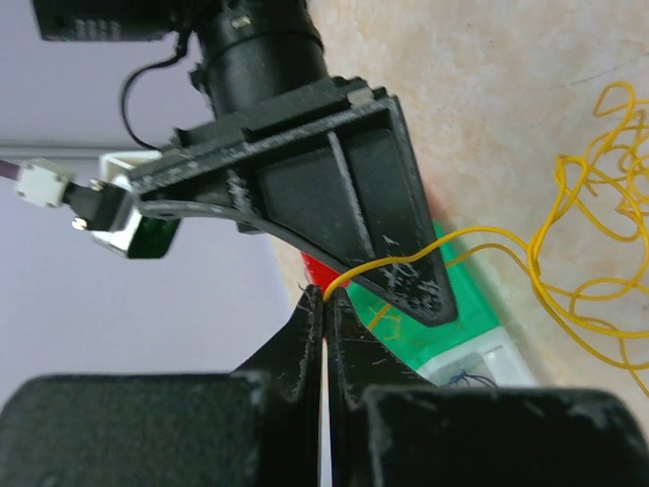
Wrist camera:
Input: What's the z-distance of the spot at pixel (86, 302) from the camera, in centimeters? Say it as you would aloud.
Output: seventy-two centimetres
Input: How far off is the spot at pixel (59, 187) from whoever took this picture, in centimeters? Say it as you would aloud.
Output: twenty centimetres
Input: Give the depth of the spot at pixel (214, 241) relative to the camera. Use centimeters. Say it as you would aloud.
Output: eighty-seven centimetres
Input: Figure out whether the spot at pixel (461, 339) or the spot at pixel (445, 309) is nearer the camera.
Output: the spot at pixel (445, 309)
